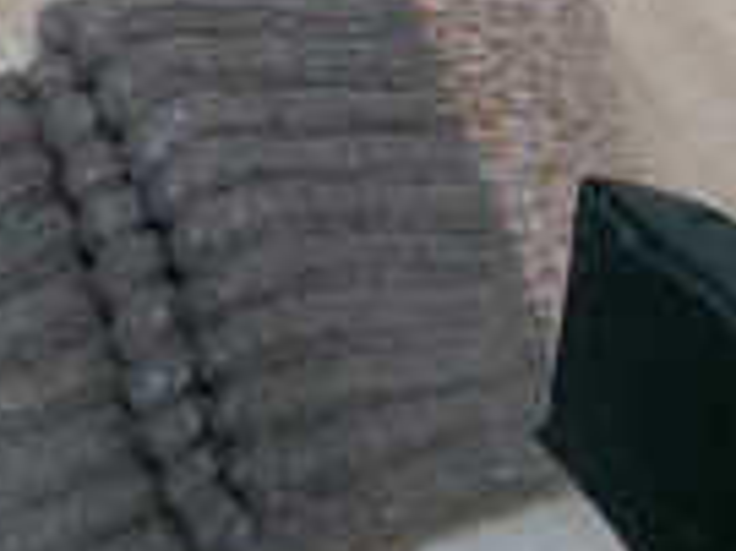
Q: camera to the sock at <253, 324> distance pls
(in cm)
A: 15.1 centimeters or so.
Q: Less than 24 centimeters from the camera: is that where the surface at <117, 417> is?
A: Yes
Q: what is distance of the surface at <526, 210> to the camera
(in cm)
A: Around 19.7 centimeters.
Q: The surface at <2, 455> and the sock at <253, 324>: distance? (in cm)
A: The distance is about 3.5 centimeters.
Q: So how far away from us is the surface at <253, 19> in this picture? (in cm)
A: It's 16.9 centimeters away.
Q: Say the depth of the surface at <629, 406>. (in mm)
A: Depth: 96 millimeters.
